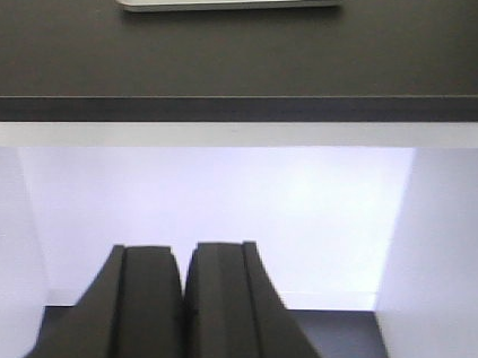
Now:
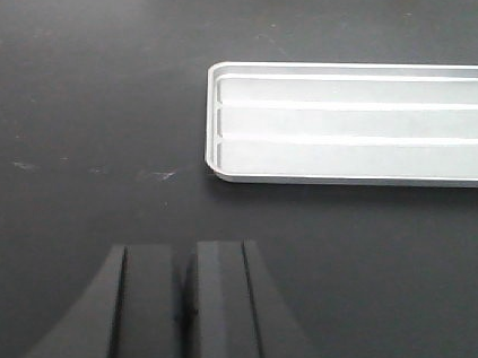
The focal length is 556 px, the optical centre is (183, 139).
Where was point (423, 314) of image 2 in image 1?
[230, 54]
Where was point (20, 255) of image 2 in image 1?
[3, 43]
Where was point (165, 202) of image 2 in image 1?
[91, 22]
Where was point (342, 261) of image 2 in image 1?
[192, 39]
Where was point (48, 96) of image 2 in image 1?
out of view
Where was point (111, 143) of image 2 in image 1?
[57, 0]
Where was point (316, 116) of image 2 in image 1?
out of view
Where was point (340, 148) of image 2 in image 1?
out of view
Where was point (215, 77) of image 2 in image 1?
out of view
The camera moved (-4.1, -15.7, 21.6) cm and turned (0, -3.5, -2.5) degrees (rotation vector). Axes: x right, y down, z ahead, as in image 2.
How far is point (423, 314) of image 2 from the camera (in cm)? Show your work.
Match in image 1: (230, 54)
Lens distortion: small
With the camera's turn undone = (230, 54) rotated by (0, 3.5, 2.5) degrees = (268, 56)
Disparity in y = 56 − 314 = -258 px
Pixels from centre = 56 − 139 = -83 px
Depth = (focal length × move down − pixels from centre × move ahead) / disparity = (556 × (-15.7) − (-83) × 21.6) / (-258) = (-8729.2 − (-1792.8)) / (-258) = -6936.4 / (-258) = 26.9 cm
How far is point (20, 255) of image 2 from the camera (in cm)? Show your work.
Match in image 1: (3, 43)
Lens distortion: small
With the camera's turn undone = (3, 43) rotated by (0, 3.5, 2.5) degrees = (44, 38)
Disparity in y = 38 − 255 = -217 px
Pixels from centre = 38 − 139 = -101 px
Depth = (focal length × move down − pixels from centre × move ahead) / disparity = (556 × (-15.7) − (-101) × 21.6) / (-217) = (-8729.2 − (-2181.6)) / (-217) = -6547.6 / (-217) = 30.2 cm
